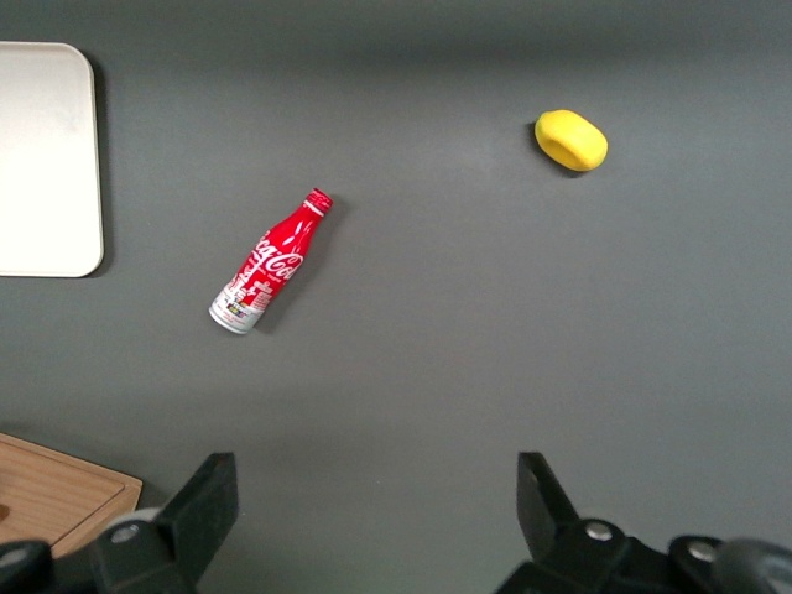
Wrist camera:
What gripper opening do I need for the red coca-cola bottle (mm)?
52 mm
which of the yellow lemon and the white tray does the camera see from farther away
the white tray
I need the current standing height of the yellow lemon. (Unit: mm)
61 mm
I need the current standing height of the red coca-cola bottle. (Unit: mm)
43 mm
